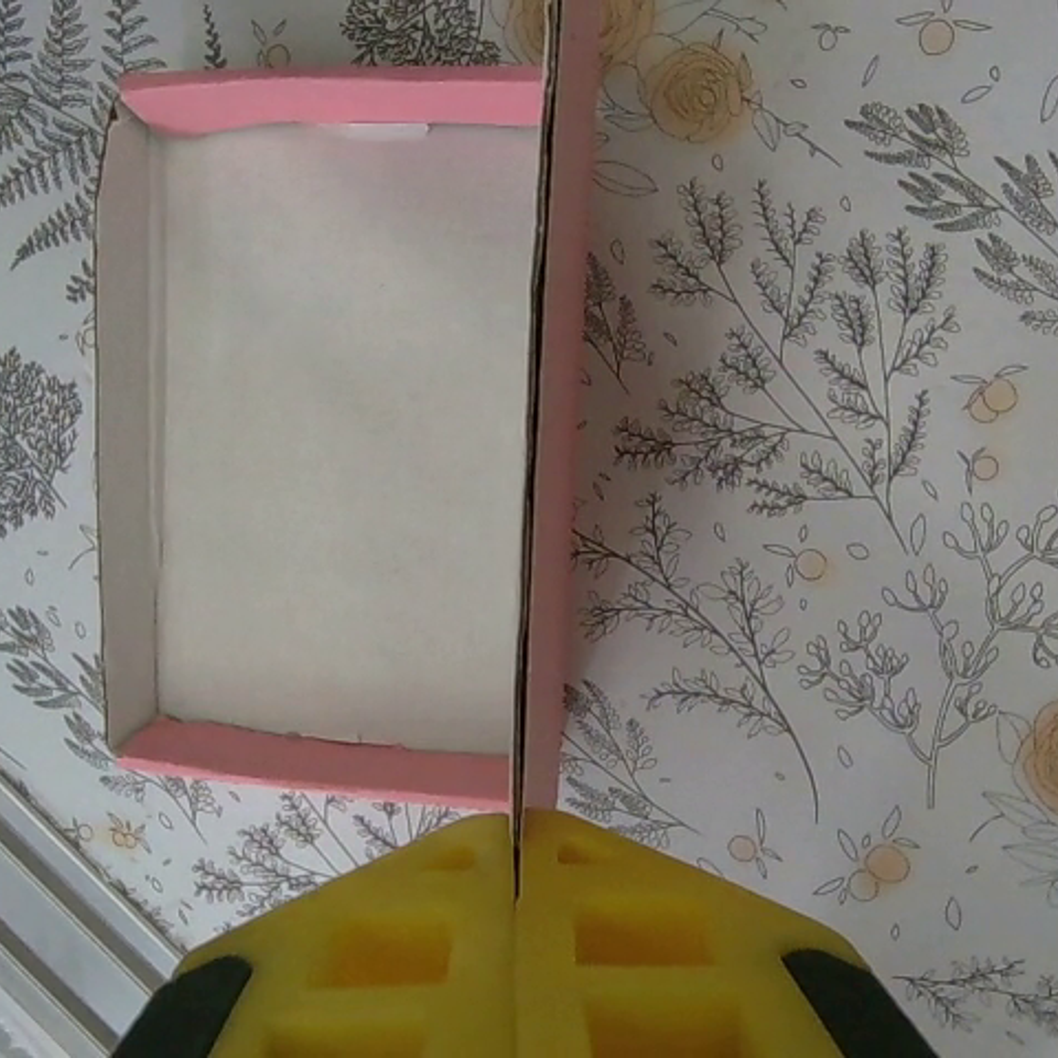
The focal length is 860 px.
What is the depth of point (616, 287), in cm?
25.1
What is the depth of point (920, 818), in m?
0.254
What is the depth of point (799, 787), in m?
0.258
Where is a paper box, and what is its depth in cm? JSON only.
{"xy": [342, 265], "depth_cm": 25.7}
